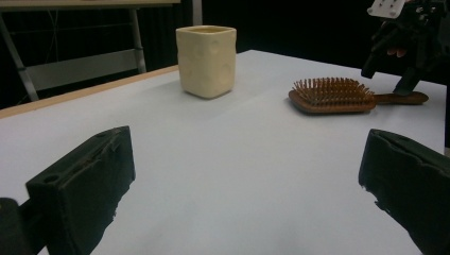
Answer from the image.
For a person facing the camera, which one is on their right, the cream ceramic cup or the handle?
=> the cream ceramic cup
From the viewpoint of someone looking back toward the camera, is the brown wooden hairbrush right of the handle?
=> yes
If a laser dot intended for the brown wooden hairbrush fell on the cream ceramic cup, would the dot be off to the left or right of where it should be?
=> left
